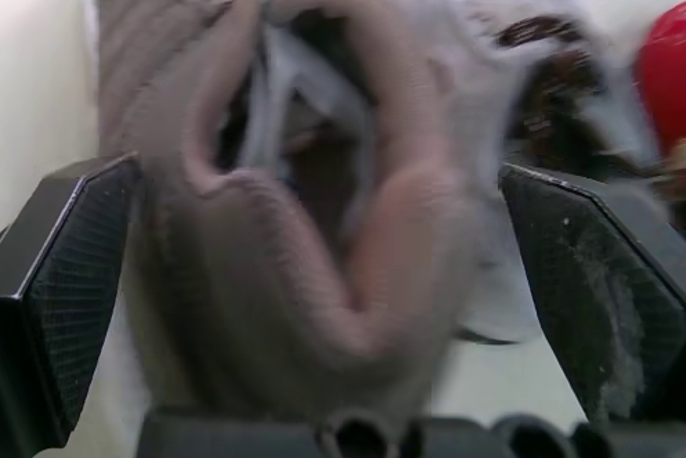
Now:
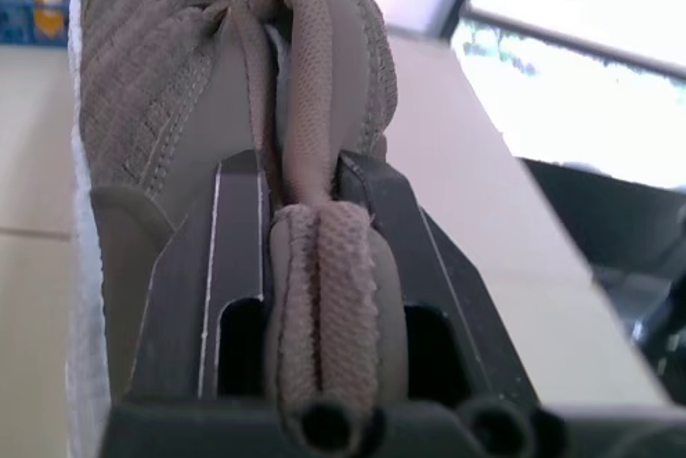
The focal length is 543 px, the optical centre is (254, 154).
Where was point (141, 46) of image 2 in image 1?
moved
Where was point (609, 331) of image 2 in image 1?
out of view
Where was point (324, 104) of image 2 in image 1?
moved
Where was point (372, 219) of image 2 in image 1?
on the gripper
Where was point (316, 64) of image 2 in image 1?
moved
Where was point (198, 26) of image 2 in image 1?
moved
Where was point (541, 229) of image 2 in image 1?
out of view
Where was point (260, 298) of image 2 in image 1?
on the gripper
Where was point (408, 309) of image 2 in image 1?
on the gripper
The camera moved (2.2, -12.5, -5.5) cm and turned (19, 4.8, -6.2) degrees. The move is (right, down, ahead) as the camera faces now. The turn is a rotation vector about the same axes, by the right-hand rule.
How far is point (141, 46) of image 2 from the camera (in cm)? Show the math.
In image 1: it moved, so can't triangulate
Depth by eye ~ 12.9 cm
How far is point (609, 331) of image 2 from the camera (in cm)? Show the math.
In image 1: out of view, so can't triangulate
Depth by eye ~ 37.8 cm
